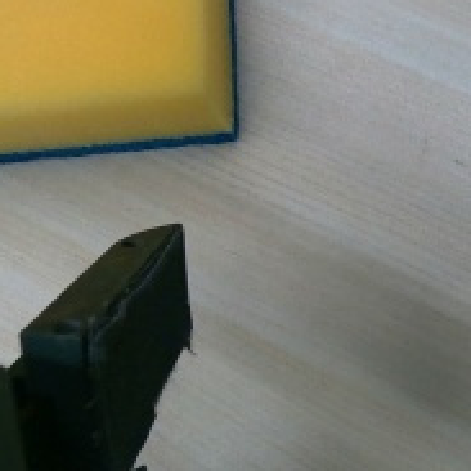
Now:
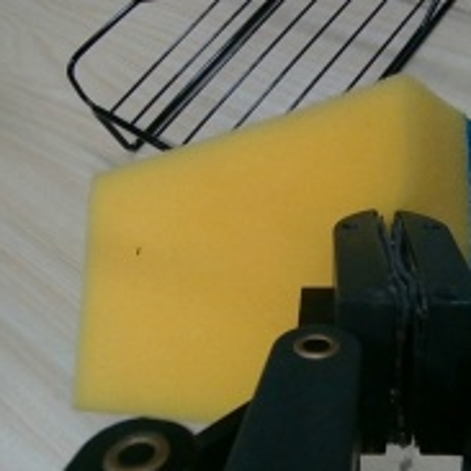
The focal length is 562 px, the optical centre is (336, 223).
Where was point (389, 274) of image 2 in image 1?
on the gripper
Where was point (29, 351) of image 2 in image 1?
out of view
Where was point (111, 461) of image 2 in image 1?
on the gripper
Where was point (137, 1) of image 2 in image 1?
out of view
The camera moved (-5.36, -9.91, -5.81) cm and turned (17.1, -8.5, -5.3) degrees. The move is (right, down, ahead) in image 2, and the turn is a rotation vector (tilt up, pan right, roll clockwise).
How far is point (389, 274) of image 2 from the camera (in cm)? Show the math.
In image 1: it moves with the camera, so can't triangulate
Depth by eye: about 8.6 cm
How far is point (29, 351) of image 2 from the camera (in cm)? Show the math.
In image 1: out of view, so can't triangulate
Depth by eye: about 27.8 cm
